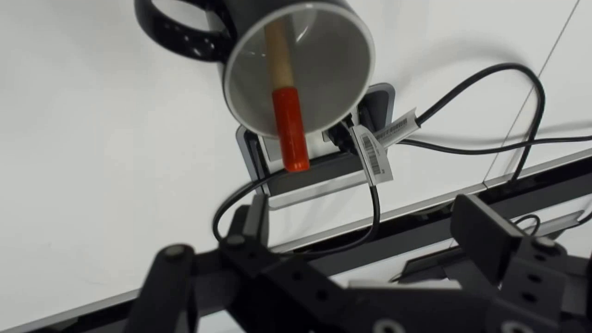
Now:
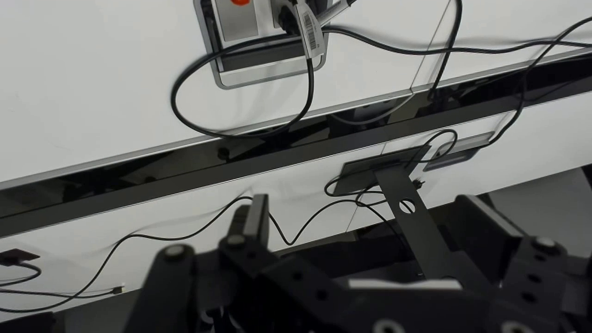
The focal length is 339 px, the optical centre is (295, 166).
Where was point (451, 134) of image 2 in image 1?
[533, 219]
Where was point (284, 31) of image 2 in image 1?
[336, 148]
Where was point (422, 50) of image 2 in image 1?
[496, 147]
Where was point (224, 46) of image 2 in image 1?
[270, 170]
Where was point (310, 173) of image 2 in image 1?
[368, 274]
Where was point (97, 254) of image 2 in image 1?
out of view
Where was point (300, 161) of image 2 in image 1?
[357, 265]
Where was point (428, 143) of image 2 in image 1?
hidden
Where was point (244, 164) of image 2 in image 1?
hidden
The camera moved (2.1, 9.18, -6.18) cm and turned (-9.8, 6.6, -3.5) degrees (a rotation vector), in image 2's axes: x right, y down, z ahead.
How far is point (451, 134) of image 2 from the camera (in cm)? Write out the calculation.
Match in image 1: (533, 219)
Lens distortion: small
With the camera's turn undone = (533, 219) rotated by (9.8, -6.6, 3.5) degrees = (474, 171)
Shift in y = 171 - 134 = 37 px
Pixels from centre = 171 - 166 = 5 px
Depth = (focal length × move down - pixels from centre × move ahead) / shift = (339 × 9.18 - 5 × (-6.18)) / 37 = (3112.02 - (-30.9)) / 37 = 3142.92 / 37 = 84.9 cm
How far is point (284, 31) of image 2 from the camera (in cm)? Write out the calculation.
Match in image 1: (336, 148)
Lens distortion: small
With the camera's turn undone = (336, 148) rotated by (9.8, -6.6, 3.5) degrees = (300, 90)
Shift in y = 90 - 31 = 59 px
Pixels from centre = 90 - 166 = -76 px
Depth = (focal length × move down - pixels from centre × move ahead) / shift = (339 × 9.18 - (-76) × (-6.18)) / 59 = (3112.02 - 469.68) / 59 = 2642.34 / 59 = 44.8 cm
